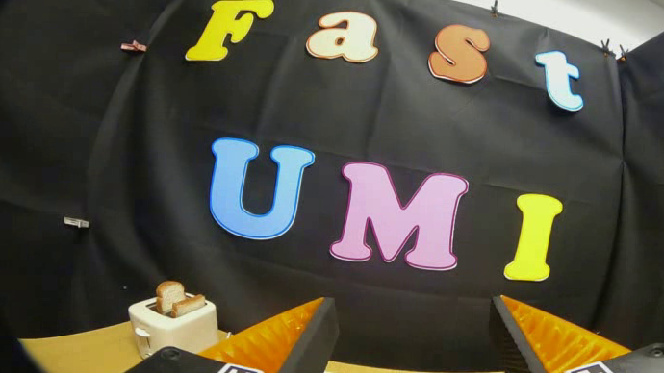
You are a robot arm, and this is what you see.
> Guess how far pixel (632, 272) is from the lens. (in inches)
22.6 inches
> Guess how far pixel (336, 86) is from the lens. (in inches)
34.7 inches
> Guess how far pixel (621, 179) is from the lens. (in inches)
27.1 inches
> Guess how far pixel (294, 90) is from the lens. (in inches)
35.4 inches
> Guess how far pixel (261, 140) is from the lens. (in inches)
34.9 inches
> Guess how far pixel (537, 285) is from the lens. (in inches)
27.4 inches
